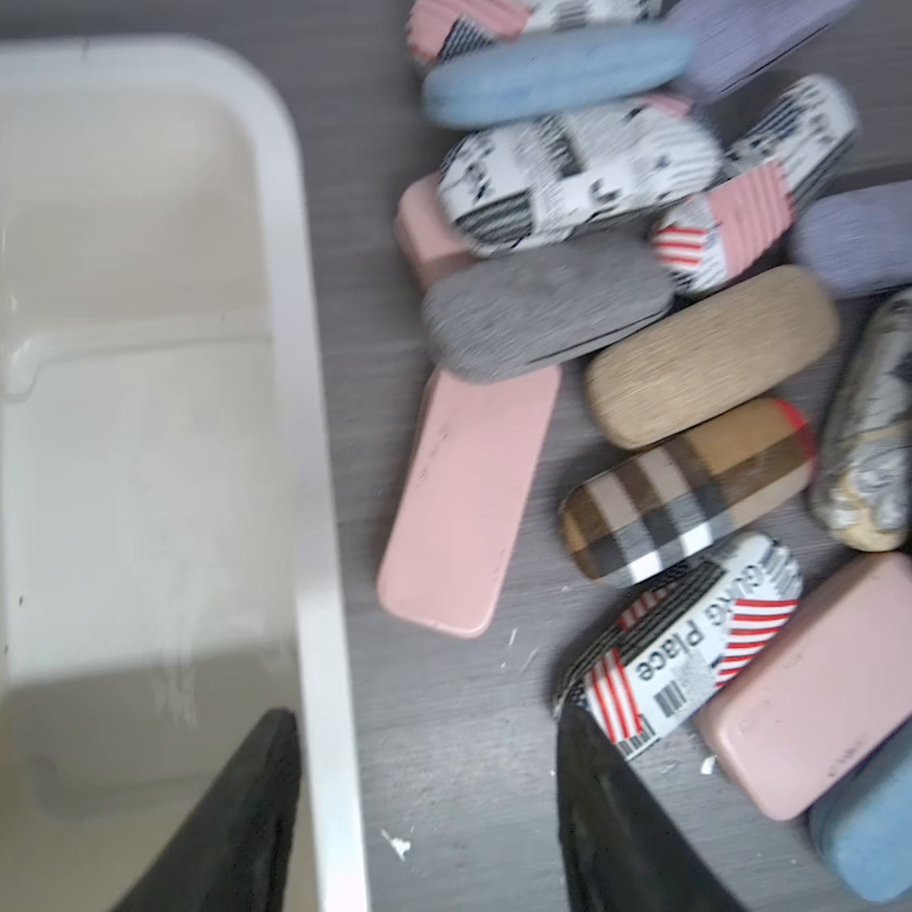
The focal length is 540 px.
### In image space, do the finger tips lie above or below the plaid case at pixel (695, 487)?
below

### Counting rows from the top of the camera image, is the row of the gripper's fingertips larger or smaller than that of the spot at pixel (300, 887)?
smaller

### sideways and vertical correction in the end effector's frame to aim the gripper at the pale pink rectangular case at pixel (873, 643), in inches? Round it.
right 10 in; down 6 in

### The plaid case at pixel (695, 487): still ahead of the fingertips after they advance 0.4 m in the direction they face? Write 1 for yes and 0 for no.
0

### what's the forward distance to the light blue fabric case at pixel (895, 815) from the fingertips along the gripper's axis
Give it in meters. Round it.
0.12 m

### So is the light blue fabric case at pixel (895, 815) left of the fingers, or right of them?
right

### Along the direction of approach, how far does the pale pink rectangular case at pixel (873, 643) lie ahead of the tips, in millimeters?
168 mm

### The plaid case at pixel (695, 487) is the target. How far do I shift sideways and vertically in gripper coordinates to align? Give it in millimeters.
right 156 mm; down 74 mm

